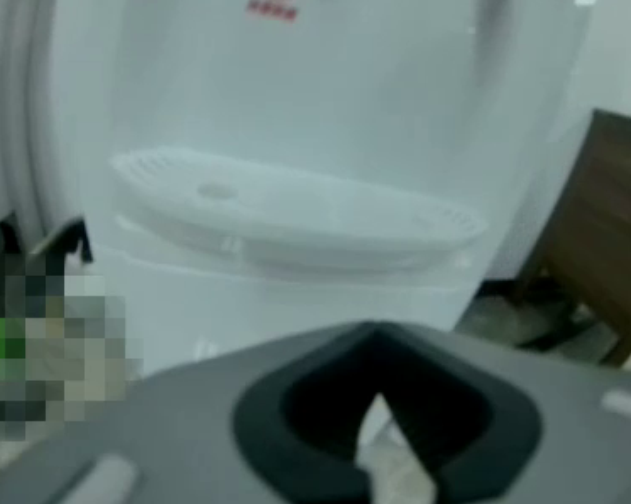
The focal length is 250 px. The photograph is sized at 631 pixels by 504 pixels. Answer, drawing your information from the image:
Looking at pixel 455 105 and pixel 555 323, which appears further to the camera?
pixel 555 323

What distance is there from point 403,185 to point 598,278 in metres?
0.815

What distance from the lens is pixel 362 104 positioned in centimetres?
13.2

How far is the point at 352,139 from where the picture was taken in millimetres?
145

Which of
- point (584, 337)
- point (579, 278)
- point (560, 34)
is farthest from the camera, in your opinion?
point (584, 337)

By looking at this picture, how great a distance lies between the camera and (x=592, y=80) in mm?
337

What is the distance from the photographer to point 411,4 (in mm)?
96

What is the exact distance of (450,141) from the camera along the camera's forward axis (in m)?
0.146

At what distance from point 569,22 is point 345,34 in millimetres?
182

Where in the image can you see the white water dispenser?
(340, 70)

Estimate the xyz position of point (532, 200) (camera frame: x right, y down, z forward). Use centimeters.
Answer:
(63.3, -12.8, 57.2)

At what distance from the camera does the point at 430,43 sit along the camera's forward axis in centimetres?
10.9

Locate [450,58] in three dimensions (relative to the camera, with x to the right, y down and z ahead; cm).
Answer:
(8.1, -12.1, 11.5)

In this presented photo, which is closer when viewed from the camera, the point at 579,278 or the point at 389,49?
the point at 389,49

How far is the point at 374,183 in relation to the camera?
0.534 ft

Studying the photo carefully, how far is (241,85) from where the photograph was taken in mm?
123

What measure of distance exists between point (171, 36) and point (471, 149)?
20.2 cm

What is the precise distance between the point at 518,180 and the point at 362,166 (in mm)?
133
